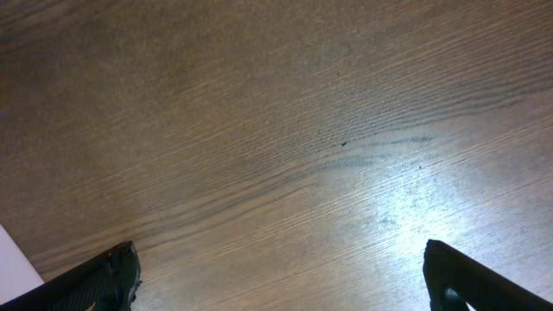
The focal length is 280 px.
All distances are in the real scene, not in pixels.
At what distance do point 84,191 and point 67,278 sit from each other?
6.66 inches

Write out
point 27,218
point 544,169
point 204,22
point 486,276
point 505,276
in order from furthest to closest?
point 505,276 > point 544,169 > point 27,218 > point 204,22 > point 486,276

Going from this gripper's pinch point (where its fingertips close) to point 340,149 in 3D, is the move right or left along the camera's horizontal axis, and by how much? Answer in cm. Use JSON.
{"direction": "right", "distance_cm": 5.2}

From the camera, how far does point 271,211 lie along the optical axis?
226 mm

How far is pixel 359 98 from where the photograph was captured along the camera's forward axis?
20.7 cm

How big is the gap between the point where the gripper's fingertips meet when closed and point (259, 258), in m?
0.154

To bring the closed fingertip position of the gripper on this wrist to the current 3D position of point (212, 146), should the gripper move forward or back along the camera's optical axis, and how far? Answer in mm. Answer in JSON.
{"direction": "forward", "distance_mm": 113}

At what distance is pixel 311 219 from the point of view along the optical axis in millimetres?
232

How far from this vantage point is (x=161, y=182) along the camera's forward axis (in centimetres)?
21.2

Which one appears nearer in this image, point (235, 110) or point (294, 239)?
point (235, 110)

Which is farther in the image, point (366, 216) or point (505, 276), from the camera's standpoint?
point (505, 276)

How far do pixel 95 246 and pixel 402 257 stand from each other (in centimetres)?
26.0

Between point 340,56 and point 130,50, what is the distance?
143mm

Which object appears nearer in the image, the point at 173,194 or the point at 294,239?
the point at 173,194

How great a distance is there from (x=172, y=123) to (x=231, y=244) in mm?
109

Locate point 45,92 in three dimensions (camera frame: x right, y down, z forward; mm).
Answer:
(-155, -42, 188)

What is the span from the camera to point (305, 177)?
0.220m

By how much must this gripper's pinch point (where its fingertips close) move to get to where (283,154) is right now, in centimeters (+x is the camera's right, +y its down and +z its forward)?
(0.8, -3.5, 11.9)

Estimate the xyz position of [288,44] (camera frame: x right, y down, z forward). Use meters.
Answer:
(0.010, -0.076, 0.192)

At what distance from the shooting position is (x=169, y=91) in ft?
0.636

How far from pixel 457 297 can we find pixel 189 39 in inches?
7.57

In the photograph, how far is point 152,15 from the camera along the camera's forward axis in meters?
0.180

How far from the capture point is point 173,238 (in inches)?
8.89

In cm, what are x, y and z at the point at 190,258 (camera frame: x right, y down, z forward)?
(-6.9, 8.7, 23.3)

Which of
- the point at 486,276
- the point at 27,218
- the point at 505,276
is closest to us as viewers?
the point at 486,276

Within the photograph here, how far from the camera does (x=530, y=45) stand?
0.206 meters

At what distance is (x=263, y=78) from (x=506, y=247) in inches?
10.62
